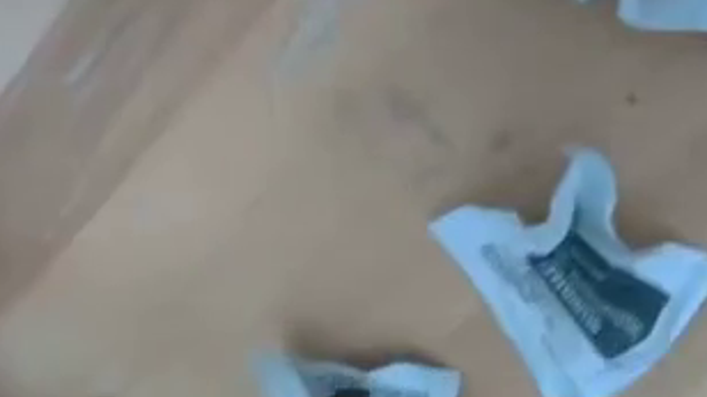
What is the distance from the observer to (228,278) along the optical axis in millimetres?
151

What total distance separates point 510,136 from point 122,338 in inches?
3.61

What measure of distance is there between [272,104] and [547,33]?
4.9cm

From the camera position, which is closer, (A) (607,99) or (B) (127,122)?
(A) (607,99)

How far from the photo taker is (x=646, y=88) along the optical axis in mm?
120

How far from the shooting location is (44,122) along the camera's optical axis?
14.7cm

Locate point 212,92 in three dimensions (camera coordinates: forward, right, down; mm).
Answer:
(138, -24, -18)

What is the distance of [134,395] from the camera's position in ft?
0.550

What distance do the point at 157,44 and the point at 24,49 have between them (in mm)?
24

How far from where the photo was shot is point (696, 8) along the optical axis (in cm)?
10.5

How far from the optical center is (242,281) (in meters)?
0.151

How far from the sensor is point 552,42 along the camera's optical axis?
0.398ft

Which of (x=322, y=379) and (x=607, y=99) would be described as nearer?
(x=607, y=99)

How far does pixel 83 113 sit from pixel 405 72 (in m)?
0.059

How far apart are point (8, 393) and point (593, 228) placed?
0.134m

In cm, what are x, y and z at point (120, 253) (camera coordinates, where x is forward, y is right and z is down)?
(15.4, -4.5, 1.1)

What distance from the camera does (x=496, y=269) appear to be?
13.6cm

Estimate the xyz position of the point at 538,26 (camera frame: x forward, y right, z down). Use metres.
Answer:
(0.121, 0.030, -0.028)

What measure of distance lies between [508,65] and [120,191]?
3.01 inches

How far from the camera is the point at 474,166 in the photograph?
0.432 feet
